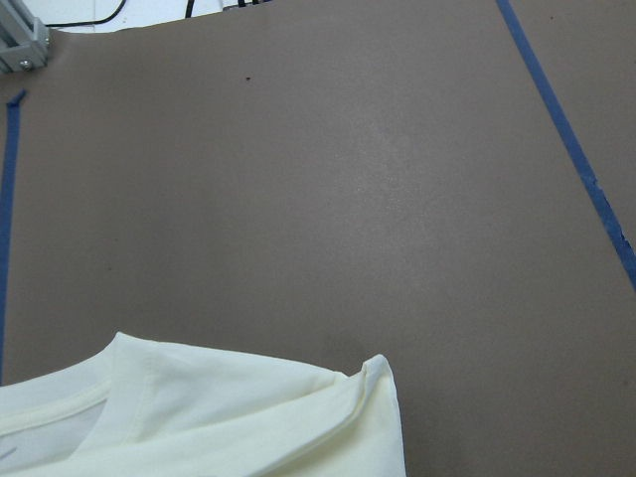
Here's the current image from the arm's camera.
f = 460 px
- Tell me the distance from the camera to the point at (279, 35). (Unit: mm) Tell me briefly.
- Looks like 378 millimetres.
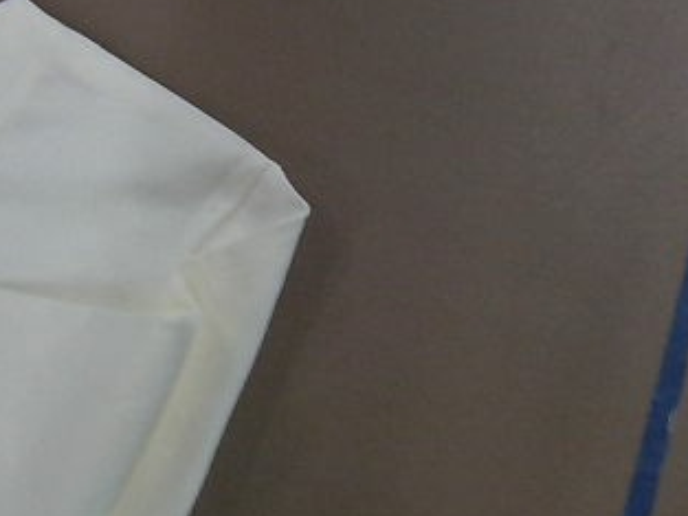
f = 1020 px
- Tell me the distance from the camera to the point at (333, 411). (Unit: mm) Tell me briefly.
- Looks like 390 millimetres.
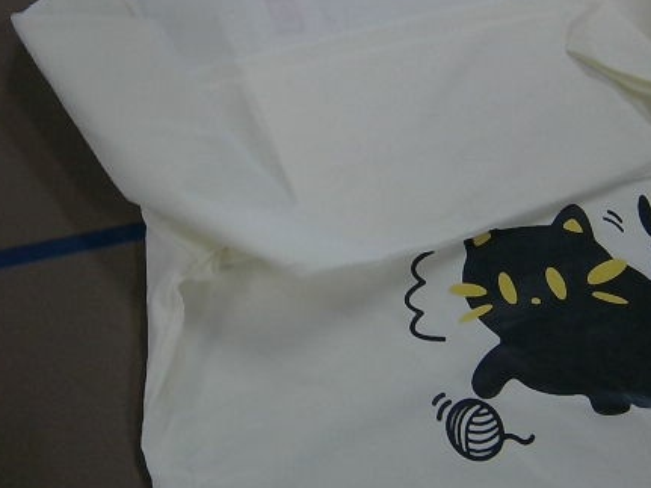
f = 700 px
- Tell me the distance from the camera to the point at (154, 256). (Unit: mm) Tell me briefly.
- Looks like 351 millimetres.
